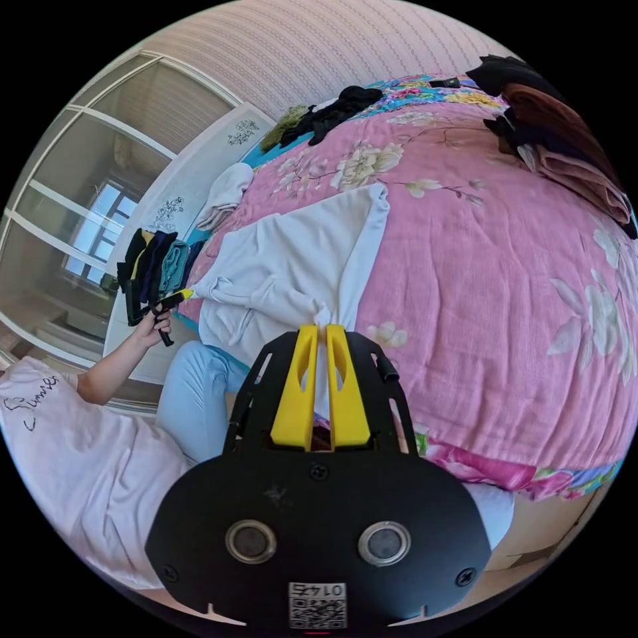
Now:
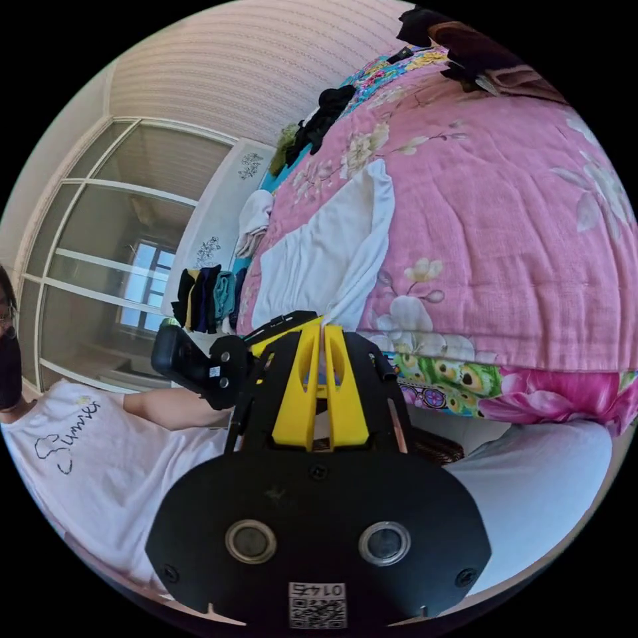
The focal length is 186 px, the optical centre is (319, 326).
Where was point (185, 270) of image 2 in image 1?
[140, 230]
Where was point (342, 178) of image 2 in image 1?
[332, 186]
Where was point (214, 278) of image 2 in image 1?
[167, 246]
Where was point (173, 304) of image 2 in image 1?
[119, 265]
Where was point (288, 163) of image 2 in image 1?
[282, 144]
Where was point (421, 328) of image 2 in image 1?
hidden
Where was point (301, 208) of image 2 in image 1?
[279, 200]
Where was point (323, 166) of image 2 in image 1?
[317, 163]
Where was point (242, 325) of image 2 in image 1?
[185, 305]
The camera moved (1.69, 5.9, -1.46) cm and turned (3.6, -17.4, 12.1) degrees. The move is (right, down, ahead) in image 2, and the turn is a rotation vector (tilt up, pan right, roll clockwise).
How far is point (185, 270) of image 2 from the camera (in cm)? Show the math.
In image 1: (140, 230)
Lens distortion: too large to triangulate
Depth by eye: about 88.0 cm
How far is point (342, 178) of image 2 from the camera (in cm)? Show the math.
In image 1: (332, 186)
Lens distortion: too large to triangulate
Depth by eye: about 38.0 cm
